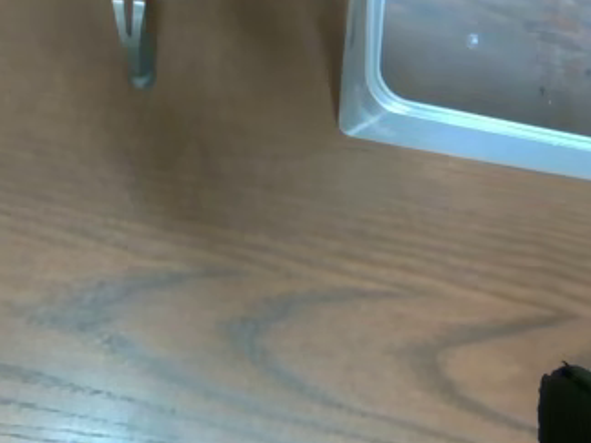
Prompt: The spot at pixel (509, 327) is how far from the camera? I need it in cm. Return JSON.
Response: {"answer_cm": 37.7}

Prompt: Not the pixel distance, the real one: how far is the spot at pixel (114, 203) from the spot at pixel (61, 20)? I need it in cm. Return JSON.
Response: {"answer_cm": 11.6}

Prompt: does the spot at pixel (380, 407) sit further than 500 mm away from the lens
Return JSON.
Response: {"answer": false}

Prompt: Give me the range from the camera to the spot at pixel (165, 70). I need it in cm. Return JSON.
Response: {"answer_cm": 34.9}

